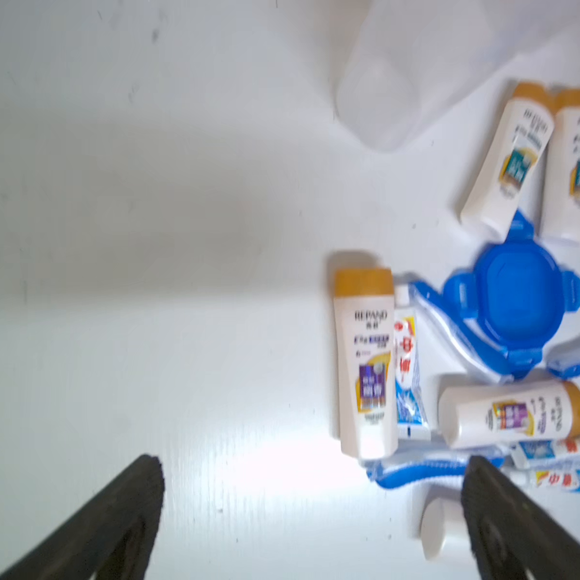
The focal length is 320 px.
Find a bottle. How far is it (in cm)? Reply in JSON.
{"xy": [363, 362], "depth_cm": 21.8}
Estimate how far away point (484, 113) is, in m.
0.27
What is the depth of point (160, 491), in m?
0.10
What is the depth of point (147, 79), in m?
0.21
